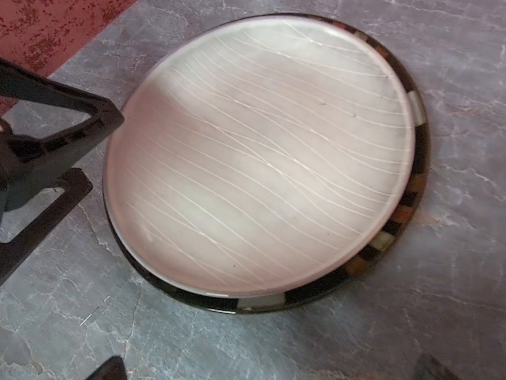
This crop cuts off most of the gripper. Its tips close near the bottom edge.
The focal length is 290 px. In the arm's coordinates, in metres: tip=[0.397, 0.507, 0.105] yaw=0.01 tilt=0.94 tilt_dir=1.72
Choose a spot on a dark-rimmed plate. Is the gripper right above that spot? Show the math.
Dark-rimmed plate: at (419, 167)
Going straight down, the gripper lands at: (289, 371)
Error right in the image ~ 0.085 m
Error up in the image ~ 0.100 m
Image right, in the arm's axes = (cos(yaw), sin(yaw)) = (cos(0.01), sin(0.01)) = (1.000, 0.010)
Image up, in the arm's axes = (-sin(yaw), cos(yaw)) = (-0.010, 1.000)
Move = error right * image right + error up * image up = 0.085 * (1.000, 0.010) + 0.100 * (-0.010, 1.000) = (0.084, 0.101) m
New position = tip + move = (0.397, 0.507) + (0.084, 0.101) = (0.481, 0.608) m
Length of the move = sqrt(0.084**2 + 0.101**2) = 0.131 m
Lined up (within 0.02 m)? 0.131 >= 0.02, so no
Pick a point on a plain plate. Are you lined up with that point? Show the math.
Plain plate: at (259, 157)
Going straight down, the gripper lands at: (289, 371)
Error right in the image ~ -0.013 m
Error up in the image ~ 0.126 m
Image right, in the arm's axes = (cos(yaw), sin(yaw)) = (cos(0.01), sin(0.01)) = (1.000, 0.010)
Image up, in the arm's axes = (-sin(yaw), cos(yaw)) = (-0.010, 1.000)
Move = error right * image right + error up * image up = -0.013 * (1.000, 0.010) + 0.126 * (-0.010, 1.000) = (-0.014, 0.126) m
New position = tip + move = (0.397, 0.507) + (-0.014, 0.126) = (0.383, 0.633) m
Length of the move = sqrt((-0.014)**2 + 0.126**2) = 0.127 m
Lined up (within 0.02 m)? 0.127 >= 0.02, so no
